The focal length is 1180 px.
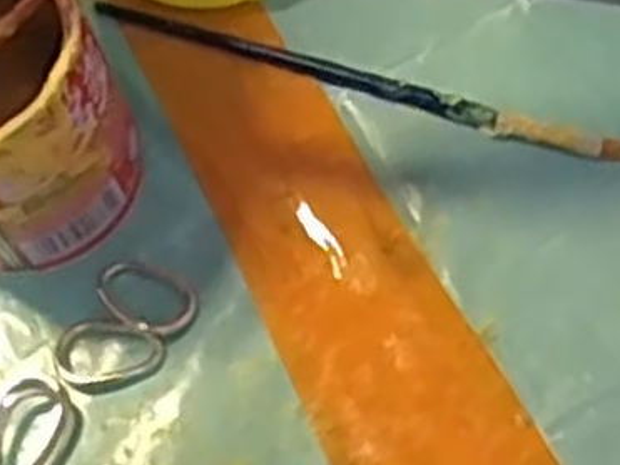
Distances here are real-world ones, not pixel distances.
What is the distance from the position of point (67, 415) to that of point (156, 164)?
0.076 metres

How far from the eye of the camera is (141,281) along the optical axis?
327 millimetres

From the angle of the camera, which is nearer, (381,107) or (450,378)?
(450,378)

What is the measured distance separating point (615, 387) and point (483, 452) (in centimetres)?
3.9

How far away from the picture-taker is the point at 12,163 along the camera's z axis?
0.912ft

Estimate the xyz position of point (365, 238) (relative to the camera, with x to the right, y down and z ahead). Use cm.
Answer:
(1.5, 0.2, 32.8)

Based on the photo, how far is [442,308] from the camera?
0.318 metres

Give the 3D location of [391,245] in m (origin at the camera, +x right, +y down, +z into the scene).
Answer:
(0.023, 0.003, 0.327)

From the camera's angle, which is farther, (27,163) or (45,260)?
(45,260)

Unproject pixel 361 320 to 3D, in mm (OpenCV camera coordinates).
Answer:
(14, 24, 318)

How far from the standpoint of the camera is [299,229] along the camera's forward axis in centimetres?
33.0

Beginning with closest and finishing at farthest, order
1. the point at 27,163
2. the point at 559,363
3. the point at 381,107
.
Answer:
1. the point at 27,163
2. the point at 559,363
3. the point at 381,107

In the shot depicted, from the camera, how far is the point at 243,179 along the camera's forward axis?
0.337m

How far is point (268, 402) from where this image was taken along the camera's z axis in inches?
12.26

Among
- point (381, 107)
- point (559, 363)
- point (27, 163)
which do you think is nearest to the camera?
point (27, 163)

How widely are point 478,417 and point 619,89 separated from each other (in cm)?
10.6

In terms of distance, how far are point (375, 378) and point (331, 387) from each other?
0.012 meters

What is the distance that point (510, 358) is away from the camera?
1.023 ft

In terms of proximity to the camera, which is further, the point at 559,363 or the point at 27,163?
the point at 559,363

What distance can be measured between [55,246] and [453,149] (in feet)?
0.372

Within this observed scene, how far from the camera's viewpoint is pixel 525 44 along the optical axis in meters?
0.347

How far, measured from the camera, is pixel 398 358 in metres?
0.313

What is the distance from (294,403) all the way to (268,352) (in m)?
0.016
